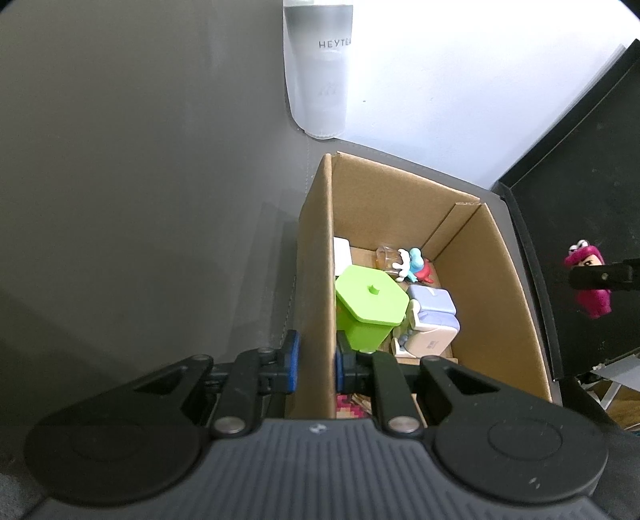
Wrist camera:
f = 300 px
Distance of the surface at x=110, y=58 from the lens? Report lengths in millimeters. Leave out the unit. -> 67
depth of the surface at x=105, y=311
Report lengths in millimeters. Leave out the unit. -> 96
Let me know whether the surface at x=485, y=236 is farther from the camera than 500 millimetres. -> No
